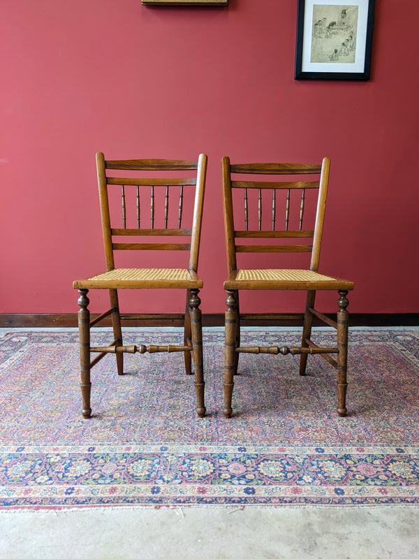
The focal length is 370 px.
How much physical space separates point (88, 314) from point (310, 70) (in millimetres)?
2047

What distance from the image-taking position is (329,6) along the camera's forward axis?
2301 mm

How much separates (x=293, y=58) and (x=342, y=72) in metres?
0.32

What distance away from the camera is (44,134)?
240cm

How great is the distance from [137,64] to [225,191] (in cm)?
126

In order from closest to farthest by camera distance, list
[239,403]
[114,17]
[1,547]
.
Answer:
[1,547] < [239,403] < [114,17]

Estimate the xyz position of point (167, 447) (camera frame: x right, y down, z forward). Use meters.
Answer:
(-0.14, 0.57, 1.27)

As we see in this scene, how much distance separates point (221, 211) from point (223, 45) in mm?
1024

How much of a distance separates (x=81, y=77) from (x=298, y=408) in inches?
90.8

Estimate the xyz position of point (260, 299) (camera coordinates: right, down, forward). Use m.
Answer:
(0.36, 0.14, 2.58)

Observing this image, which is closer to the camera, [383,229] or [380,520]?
[380,520]

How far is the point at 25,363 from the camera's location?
6.57 feet

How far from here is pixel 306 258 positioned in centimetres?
253

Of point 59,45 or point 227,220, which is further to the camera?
point 59,45

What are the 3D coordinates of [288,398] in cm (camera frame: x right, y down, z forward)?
(35, 52, 162)

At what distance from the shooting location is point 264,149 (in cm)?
243

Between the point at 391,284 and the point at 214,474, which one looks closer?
the point at 214,474

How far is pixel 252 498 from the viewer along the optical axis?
1.04m

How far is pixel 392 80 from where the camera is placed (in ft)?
7.80

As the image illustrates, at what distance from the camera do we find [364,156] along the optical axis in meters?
2.45

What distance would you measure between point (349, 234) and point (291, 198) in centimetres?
47

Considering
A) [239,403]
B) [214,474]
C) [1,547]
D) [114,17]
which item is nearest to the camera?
[1,547]

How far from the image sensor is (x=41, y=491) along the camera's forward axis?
106 centimetres
